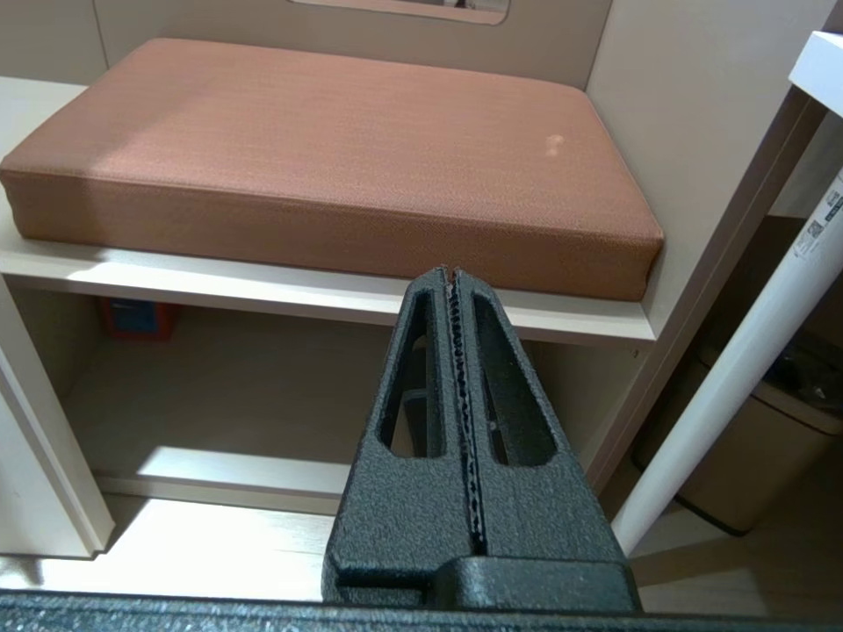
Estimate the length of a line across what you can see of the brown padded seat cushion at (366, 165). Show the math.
True span ≈ 66.1 cm
Opposite edges: (34, 131), (641, 194)
Span in pixels = √((641 - 34)² + (194 - 131)²) = 610 px
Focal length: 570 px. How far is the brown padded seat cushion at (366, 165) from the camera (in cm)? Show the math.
Depth = focal length × true span / span in pixels = 570 × 66.1 / 610 = 61.8 cm
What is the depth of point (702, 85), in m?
0.54
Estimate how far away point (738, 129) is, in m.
0.47
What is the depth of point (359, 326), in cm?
103.7
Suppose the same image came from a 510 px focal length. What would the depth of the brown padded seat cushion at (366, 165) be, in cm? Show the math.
Depth = focal length × true span / span in pixels = 510 × 66.1 / 610 = 55.3 cm
